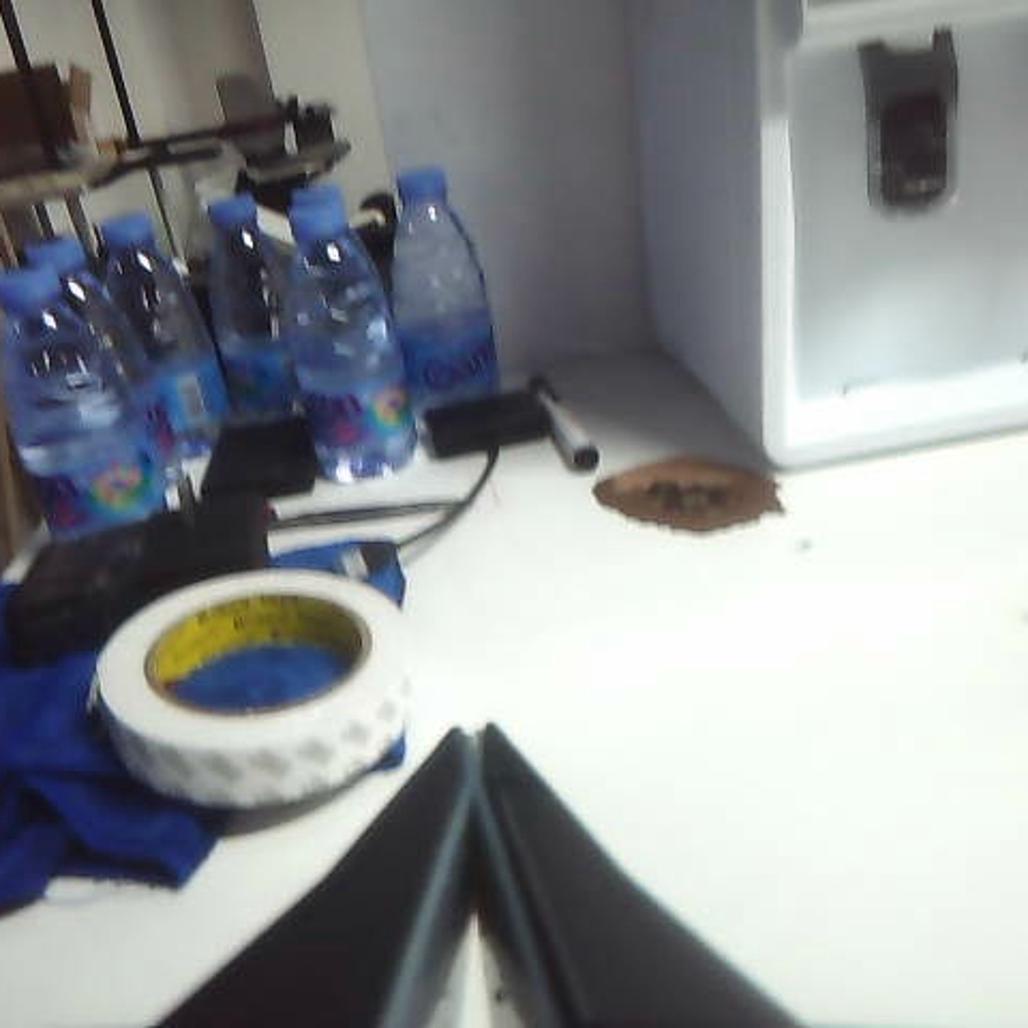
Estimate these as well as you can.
Input: How far off is the bottle seen at (78, 429) from whoever took this picture? Round it.
Output: ~54 cm
Input: Let's figure out how wide the tape roll is. Round it.
Output: ~11 cm
